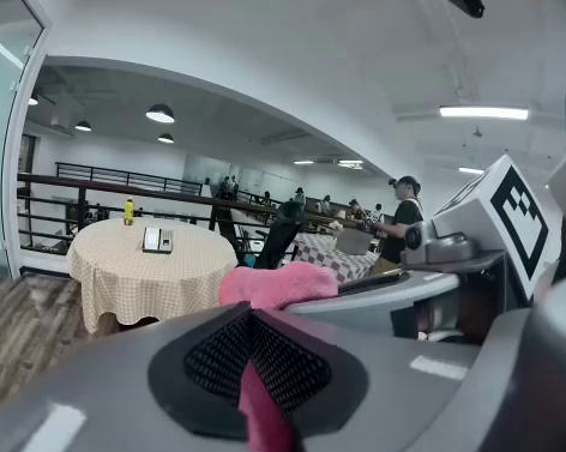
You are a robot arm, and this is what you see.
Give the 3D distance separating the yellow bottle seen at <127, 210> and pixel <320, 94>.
282 centimetres.
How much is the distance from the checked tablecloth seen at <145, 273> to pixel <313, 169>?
839 centimetres.
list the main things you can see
gripper, pink cloth, round table, tablecloths, yellow bottle, railing, people, ceiling lights
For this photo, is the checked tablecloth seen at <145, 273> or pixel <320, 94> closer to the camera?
The checked tablecloth seen at <145, 273>.
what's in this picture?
a wide-angle view from a gripper holding something pink, with a round table with a checked cloth, a railing, and people working in a large indoor space behind it.
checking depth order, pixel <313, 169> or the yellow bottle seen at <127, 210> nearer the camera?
The yellow bottle seen at <127, 210>.
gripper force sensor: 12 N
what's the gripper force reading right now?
12 N
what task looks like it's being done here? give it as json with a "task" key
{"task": "handling a pink cloth with the gripper"}
